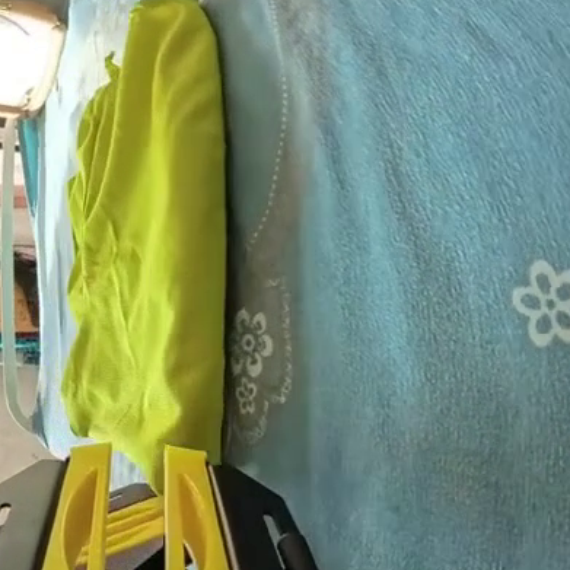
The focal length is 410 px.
> Estimate how far from the lens the spot at pixel <349, 331> is. In cm, please.
Around 21 cm.
> Please report the distance between the lens and the spot at pixel <26, 338>. In cm, please.
I'd estimate 254 cm.
> What's the range from the camera to the spot at pixel <5, 457>? In cm, please.
Maybe 280 cm.
> How far does the spot at pixel <60, 440> lie from the point of view of this shot? In cm, please.
About 75 cm from the camera.
> Which has the lower depth value, the spot at pixel <290, 149> or the spot at pixel <470, 461>?
It's the spot at pixel <470, 461>.
> Depth estimate for the spot at pixel <337, 251>, please. In cm, please.
23 cm or so.
> Distance between the spot at pixel <470, 461> and the spot at pixel <337, 251> please
In cm, please.
Close to 12 cm.
> From the spot at pixel <349, 331>, how far is the spot at pixel <290, 149>? In cm, please.
Roughly 12 cm in a straight line.
